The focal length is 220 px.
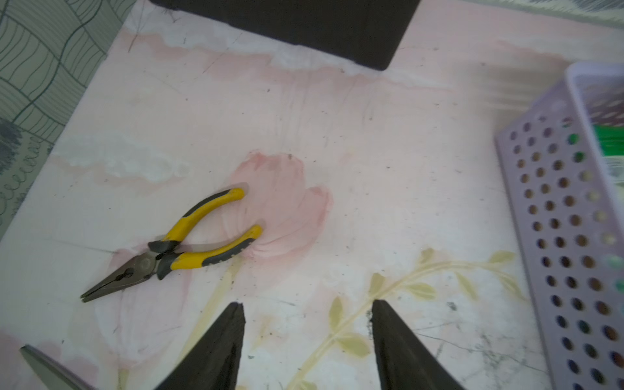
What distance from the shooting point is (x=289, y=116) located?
0.839ft

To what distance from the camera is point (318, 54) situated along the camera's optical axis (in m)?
0.282

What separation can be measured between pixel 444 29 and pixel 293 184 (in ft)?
0.958

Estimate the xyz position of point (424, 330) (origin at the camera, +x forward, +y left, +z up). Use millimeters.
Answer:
(196, -104, -118)

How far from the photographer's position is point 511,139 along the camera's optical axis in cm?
23.0

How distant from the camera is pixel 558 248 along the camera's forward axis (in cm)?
18.3

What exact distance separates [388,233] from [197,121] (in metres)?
0.239

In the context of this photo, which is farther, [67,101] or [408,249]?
[67,101]

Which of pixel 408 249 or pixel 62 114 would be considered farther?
pixel 62 114

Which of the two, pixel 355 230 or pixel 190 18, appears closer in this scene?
pixel 355 230

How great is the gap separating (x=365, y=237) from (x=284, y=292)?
0.092 m

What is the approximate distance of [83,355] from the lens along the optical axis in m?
0.186

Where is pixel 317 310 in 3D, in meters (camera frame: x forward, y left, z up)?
(0.199, -0.008, -0.103)

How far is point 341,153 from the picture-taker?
0.244m

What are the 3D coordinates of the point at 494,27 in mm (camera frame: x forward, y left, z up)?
(301, -257, 209)

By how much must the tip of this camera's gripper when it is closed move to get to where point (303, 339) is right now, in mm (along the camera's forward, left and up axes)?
(97, 4, -72)

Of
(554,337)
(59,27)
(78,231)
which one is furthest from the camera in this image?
(59,27)

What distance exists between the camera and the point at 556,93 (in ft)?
0.608

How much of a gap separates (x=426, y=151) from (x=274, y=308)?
8.72 inches

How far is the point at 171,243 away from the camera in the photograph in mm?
201

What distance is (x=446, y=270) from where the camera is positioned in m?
0.211

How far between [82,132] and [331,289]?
0.314m

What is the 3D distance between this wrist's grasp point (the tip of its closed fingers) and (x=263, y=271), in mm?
122

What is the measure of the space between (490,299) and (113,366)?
337mm

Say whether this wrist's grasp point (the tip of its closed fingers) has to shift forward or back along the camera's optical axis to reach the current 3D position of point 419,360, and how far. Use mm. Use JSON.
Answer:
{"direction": "back", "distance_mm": 32}

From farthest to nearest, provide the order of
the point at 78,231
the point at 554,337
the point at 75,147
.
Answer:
the point at 75,147 → the point at 78,231 → the point at 554,337

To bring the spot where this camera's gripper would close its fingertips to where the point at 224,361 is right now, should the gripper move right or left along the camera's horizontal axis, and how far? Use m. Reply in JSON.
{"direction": "left", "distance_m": 0.029}
